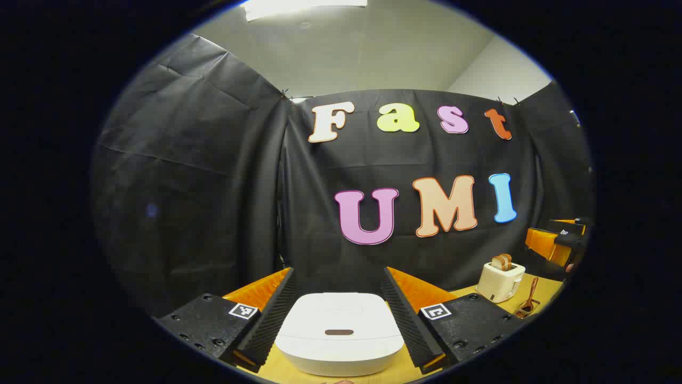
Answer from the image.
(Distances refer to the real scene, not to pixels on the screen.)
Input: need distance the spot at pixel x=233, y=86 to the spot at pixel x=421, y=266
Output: ~124.7cm
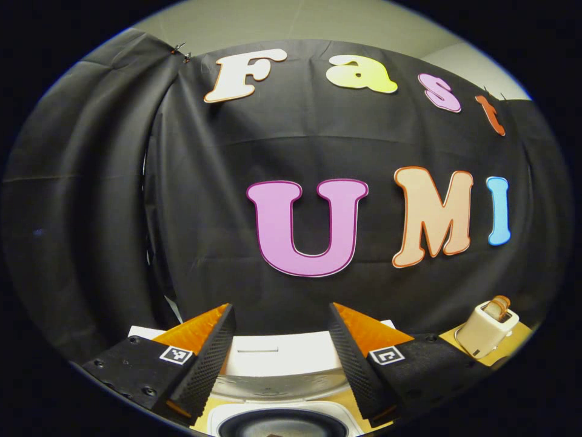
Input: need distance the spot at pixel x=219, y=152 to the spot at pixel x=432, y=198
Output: ~61.5cm
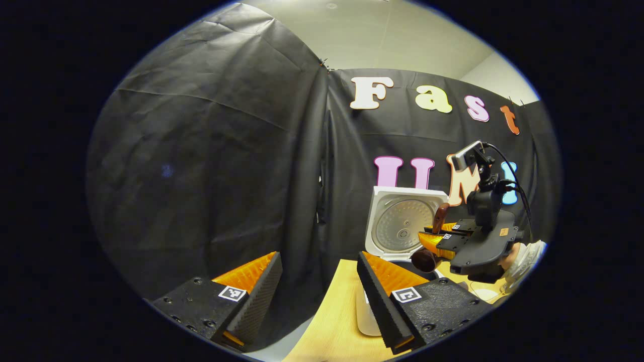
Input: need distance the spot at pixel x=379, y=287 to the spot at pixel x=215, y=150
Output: ~38.3cm
